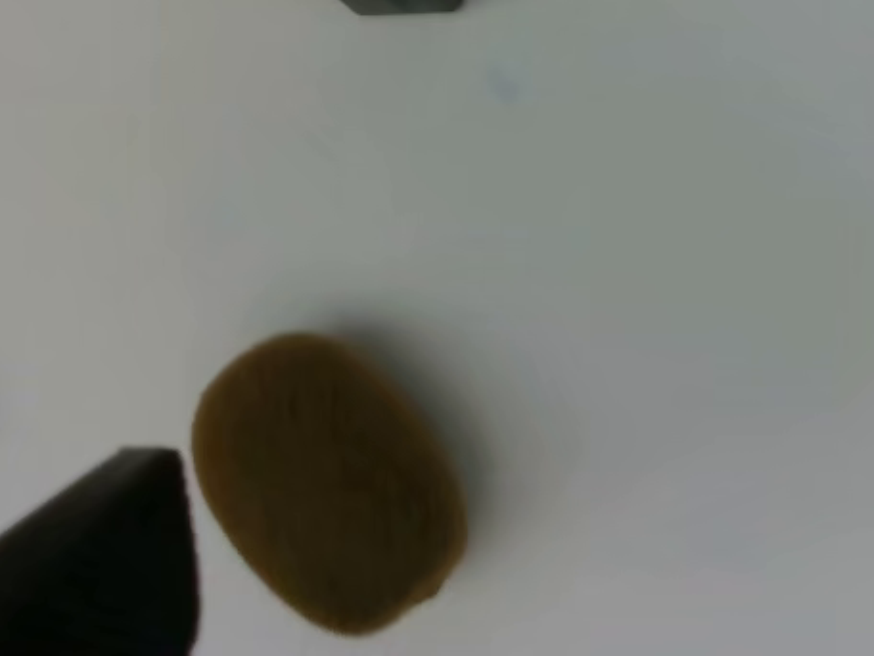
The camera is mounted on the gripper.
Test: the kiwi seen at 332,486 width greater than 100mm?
No
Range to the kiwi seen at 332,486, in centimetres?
~29.6cm
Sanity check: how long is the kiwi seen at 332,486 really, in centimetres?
~8.0cm
